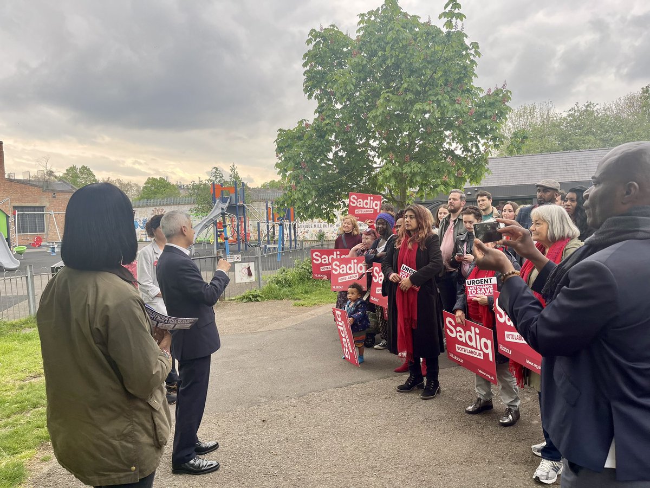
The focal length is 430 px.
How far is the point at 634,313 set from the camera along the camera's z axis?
4.82 ft

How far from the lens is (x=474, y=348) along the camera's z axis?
435cm

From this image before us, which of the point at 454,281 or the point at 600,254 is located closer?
the point at 600,254

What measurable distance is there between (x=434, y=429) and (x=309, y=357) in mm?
2749

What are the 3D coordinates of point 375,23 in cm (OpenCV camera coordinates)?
(136, -589, 1160)

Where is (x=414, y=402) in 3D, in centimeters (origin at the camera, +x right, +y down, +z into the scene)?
(99, 175, 480)

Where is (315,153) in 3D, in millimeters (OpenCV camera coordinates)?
(-269, -2573, 12289)

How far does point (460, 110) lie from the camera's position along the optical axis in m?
10.6

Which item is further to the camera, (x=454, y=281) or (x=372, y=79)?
(x=372, y=79)

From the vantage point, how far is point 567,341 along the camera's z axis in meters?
1.56

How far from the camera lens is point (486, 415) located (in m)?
4.41

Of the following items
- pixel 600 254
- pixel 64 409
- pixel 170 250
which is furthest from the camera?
pixel 170 250

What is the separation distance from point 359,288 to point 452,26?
8440 mm

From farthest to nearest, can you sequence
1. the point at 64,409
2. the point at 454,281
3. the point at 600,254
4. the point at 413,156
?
the point at 413,156 → the point at 454,281 → the point at 64,409 → the point at 600,254

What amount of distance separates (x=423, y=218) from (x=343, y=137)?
7.42 m

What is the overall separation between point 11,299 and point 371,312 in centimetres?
968

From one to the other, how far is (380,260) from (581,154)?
20.1 meters

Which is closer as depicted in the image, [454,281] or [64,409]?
[64,409]

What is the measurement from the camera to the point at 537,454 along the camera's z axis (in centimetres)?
359

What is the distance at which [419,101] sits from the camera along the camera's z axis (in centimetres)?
1127

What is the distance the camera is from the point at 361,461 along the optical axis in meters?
3.63

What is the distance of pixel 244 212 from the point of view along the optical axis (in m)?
25.7

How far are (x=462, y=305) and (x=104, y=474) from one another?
3.75 metres
